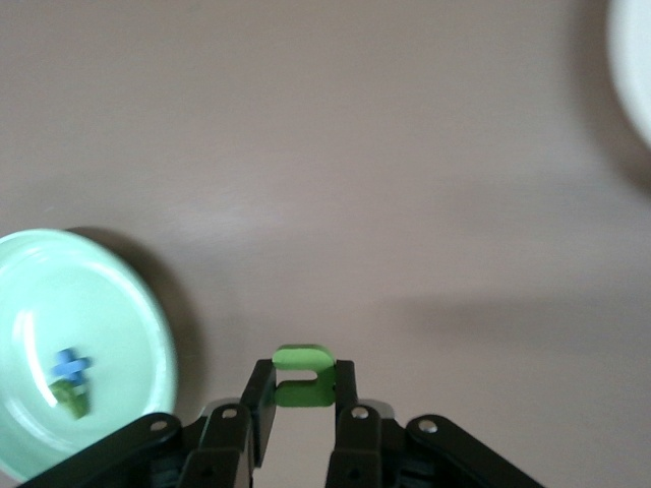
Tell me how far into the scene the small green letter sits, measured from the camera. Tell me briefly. From where the picture was taken, the small green letter is about 6.1 in away.
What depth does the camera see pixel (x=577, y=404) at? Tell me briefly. Pixel (x=577, y=404) appears at a camera distance of 9.3 in.
